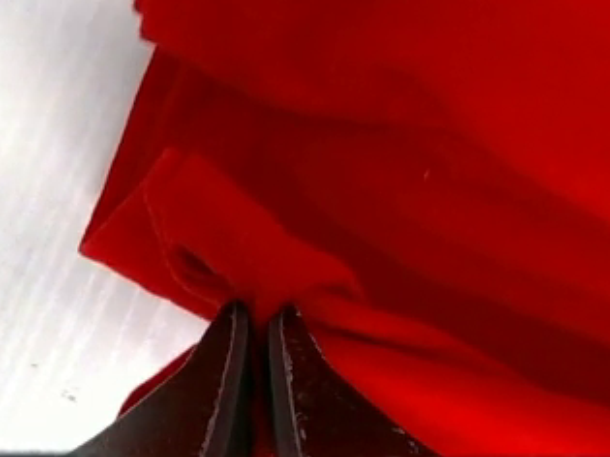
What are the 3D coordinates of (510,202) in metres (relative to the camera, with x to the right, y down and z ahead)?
(0.048, -0.006, 0.182)

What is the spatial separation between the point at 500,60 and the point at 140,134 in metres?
0.084

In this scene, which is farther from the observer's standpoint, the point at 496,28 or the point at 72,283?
the point at 72,283

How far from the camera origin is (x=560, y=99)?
0.564 feet

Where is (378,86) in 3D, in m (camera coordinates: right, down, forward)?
(0.017, -0.032, 0.174)

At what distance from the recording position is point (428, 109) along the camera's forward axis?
0.175 m

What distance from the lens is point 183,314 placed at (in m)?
0.193

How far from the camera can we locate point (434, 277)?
186mm

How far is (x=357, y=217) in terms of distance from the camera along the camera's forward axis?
184 millimetres

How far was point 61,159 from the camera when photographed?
0.592ft

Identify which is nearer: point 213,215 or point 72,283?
point 213,215

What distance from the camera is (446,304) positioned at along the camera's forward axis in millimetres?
188

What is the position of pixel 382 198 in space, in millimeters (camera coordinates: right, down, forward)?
(18, -7, 183)

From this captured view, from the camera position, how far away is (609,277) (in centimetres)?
18.5

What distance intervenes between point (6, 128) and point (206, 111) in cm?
4.8

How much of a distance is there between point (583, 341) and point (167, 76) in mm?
119

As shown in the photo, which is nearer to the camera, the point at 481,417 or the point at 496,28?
the point at 496,28

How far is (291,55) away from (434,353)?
0.080 metres

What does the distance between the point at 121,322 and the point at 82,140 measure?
0.048 meters

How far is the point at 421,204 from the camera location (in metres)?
0.184

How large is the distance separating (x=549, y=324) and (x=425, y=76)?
0.068 meters
